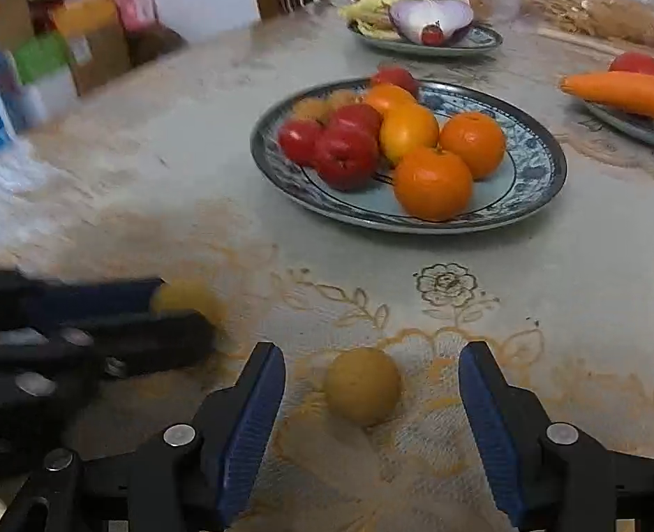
Which of these two is further from the camera: the spot at (x=146, y=12), the spot at (x=444, y=528)?

the spot at (x=146, y=12)

Which of these two is further from the camera: the spot at (x=260, y=401), the spot at (x=172, y=39)?

the spot at (x=172, y=39)

Which of these two is further from the camera: the spot at (x=190, y=15), the spot at (x=643, y=160)?

the spot at (x=190, y=15)

What's the depth to the spot at (x=505, y=200)? Round it. Write numbers in words.

twenty centimetres

Estimate the true distance between the spot at (x=643, y=160) and the spot at (x=146, y=12). Round it. Write numbers in words.

one hundred eighty-six centimetres

